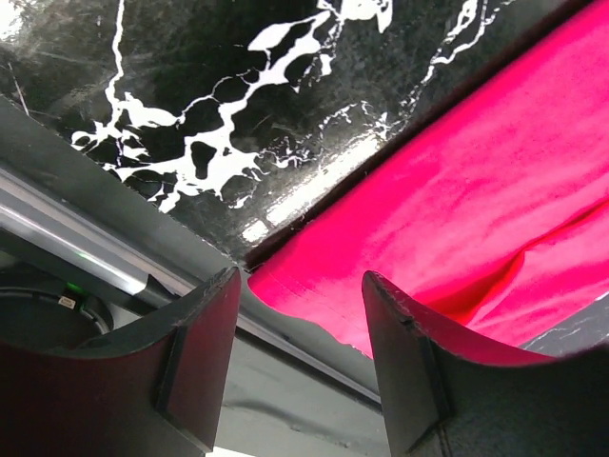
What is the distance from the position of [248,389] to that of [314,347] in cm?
6.1

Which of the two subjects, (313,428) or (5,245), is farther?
(313,428)

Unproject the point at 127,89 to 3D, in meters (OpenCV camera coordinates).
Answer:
(-0.064, -0.051, 0.132)

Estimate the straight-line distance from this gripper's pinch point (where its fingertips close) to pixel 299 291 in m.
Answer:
0.046

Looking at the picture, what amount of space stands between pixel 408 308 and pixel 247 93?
0.098 m

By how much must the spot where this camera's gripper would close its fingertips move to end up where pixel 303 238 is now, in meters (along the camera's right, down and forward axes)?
(0.000, -0.016, 0.036)

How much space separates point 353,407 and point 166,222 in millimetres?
251

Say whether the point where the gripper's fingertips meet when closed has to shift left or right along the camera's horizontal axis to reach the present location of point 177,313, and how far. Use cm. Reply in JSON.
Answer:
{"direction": "left", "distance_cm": 3.1}

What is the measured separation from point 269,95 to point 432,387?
0.381 feet

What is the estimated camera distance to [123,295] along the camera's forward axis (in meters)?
0.192

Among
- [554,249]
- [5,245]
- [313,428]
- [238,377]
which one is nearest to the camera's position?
[5,245]

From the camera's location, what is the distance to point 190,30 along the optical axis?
4.88 inches

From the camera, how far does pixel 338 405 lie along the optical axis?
1.077 feet

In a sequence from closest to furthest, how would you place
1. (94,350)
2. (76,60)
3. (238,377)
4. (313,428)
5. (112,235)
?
(94,350), (76,60), (112,235), (238,377), (313,428)

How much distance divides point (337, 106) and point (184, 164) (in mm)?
68

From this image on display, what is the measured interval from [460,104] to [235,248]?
0.125m

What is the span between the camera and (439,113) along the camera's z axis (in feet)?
0.536

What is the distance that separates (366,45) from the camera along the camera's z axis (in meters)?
0.138

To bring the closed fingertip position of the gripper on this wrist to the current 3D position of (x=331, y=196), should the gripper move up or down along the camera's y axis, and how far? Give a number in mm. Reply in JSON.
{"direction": "up", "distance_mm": 36}

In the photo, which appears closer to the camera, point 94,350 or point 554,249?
point 94,350

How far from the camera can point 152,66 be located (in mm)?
128

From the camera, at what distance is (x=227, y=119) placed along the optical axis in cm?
14.6

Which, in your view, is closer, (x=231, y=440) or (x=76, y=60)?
(x=76, y=60)

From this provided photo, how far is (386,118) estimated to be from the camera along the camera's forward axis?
0.523 ft

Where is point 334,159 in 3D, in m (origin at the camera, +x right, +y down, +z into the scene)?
(0.013, -0.033, 0.168)

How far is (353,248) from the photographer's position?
0.189m

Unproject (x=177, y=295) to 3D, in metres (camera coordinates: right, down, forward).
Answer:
(-0.073, 0.036, 0.209)
